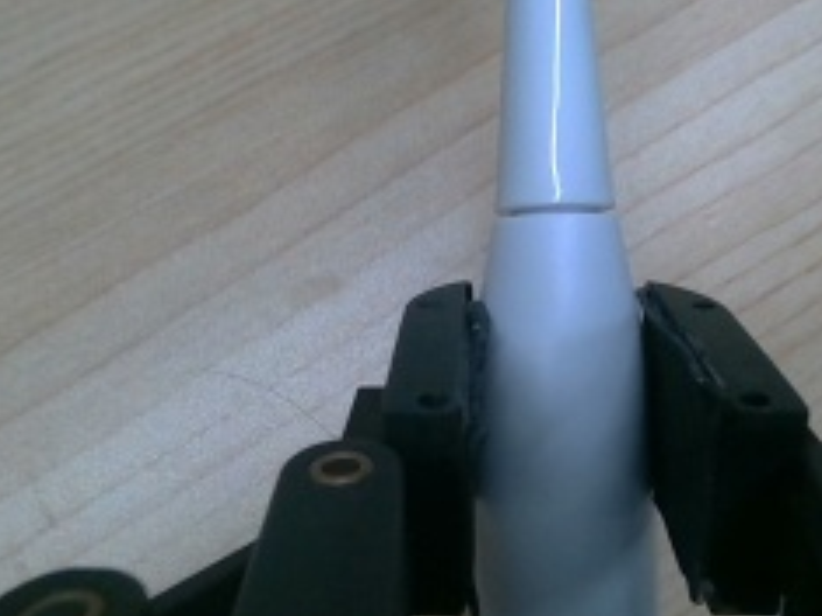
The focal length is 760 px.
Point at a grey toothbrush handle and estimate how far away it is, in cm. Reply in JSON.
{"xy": [561, 463], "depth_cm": 9.0}
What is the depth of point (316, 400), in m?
0.132
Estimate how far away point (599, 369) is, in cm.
9.2
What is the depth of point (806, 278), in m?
0.139
